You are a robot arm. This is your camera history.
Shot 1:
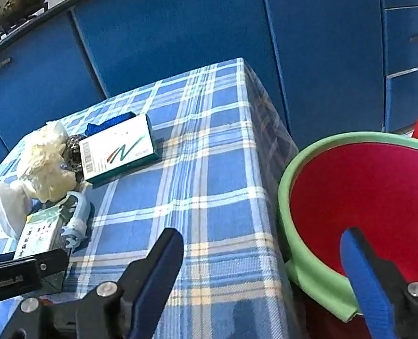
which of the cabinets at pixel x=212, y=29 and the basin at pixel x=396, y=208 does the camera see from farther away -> cabinets
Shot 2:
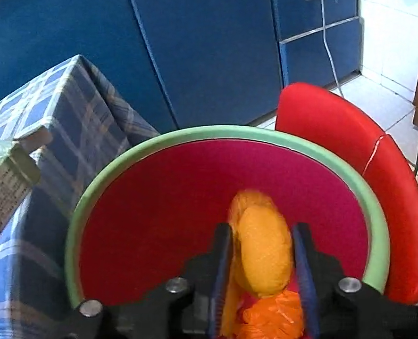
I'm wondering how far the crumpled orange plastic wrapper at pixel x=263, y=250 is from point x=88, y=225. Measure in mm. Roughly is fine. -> 182
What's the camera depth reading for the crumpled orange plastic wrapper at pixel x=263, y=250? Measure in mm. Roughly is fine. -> 106
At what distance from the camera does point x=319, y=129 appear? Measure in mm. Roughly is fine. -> 293
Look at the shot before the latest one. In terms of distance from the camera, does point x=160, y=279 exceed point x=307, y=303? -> No.
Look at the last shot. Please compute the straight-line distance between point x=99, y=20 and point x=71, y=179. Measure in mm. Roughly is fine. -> 480
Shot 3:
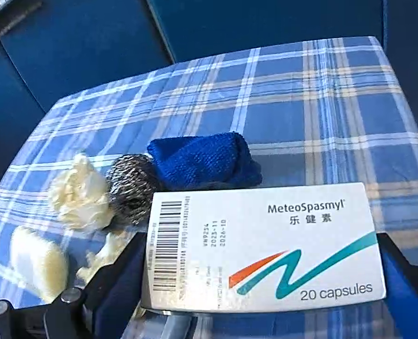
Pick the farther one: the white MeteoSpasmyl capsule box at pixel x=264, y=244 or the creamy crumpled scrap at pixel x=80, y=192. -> creamy crumpled scrap
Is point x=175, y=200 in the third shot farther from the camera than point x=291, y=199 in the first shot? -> No.
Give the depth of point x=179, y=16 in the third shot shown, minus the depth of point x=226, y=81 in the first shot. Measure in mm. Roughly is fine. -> 86
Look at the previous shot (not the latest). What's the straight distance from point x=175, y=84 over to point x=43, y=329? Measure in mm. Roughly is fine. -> 712
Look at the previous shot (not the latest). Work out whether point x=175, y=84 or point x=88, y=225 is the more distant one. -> point x=175, y=84
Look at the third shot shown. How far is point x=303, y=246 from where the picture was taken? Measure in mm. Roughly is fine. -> 96
